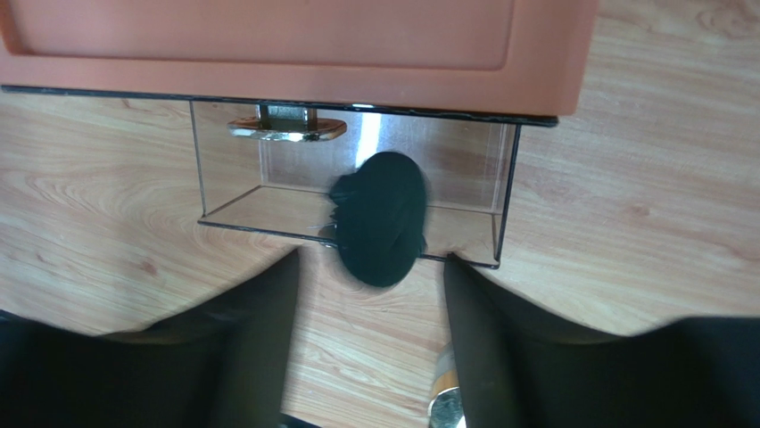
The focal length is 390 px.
does the blurred dark green disc located at (379, 218) fall within 0.064 m of gripper tips
[1] No
[2] Yes
Answer:
2
Forward distance along the tool axis, fingertips to the gold handle located at (285, 129)?
Answer:
0.014 m.
How much left-right adjustment before the fingers are lined up with the gold handle located at (285, 129)?
[1] right: 0.027 m
[2] left: 0.027 m
Answer:
2
